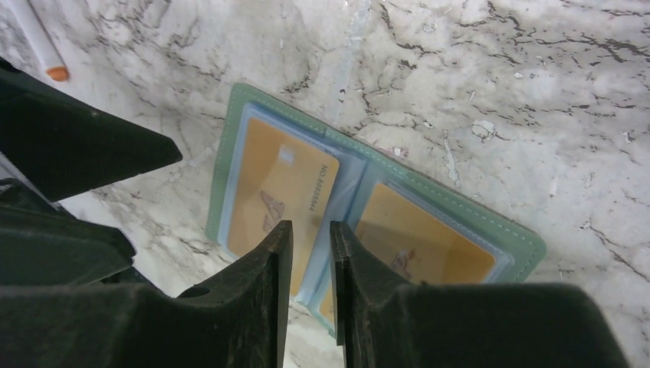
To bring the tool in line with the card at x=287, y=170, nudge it left.
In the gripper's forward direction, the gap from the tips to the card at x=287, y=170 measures 30 mm.
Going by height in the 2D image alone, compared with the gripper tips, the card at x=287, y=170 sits higher.
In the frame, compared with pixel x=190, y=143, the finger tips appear lower.
